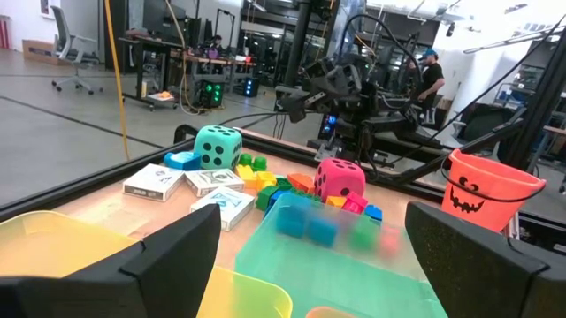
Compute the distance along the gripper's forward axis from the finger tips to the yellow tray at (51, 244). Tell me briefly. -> Close to 0.136 metres.
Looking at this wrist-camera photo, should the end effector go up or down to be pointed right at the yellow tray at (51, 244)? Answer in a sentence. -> It has to go down to point at the yellow tray at (51, 244).
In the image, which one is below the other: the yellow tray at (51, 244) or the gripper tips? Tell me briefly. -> In the image, the yellow tray at (51, 244) is below the gripper tips.
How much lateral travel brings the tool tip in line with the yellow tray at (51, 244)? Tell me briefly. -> Something like 0.240 metres left.
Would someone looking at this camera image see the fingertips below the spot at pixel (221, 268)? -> No.
